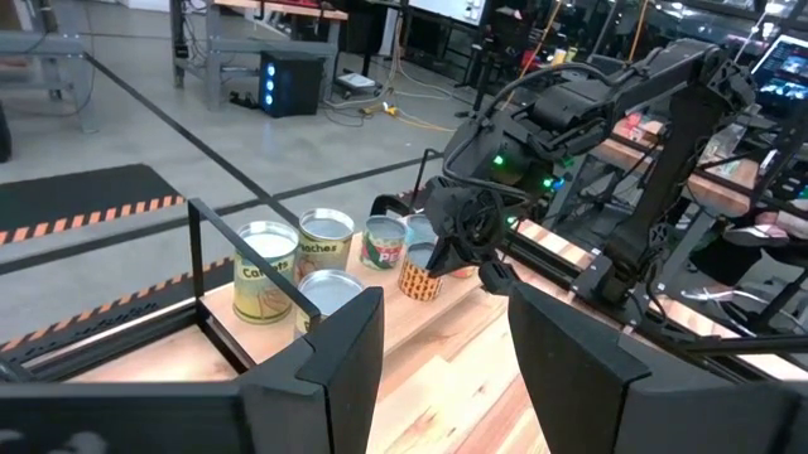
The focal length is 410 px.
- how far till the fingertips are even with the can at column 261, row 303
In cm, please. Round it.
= 31
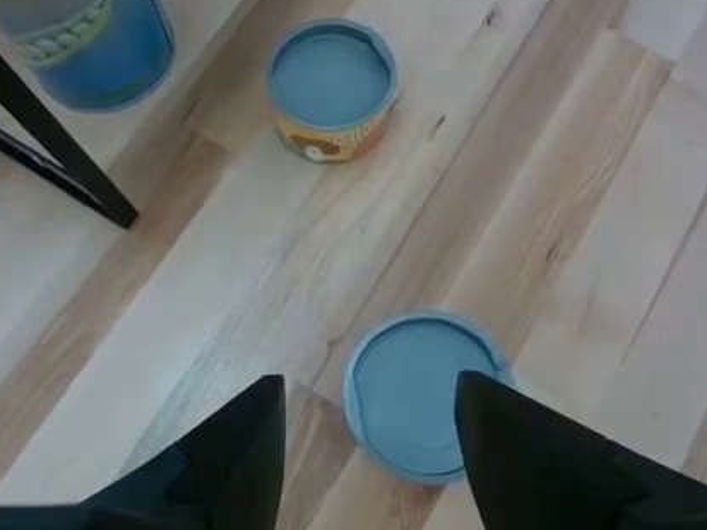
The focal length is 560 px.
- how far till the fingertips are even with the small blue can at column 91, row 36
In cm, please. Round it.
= 14
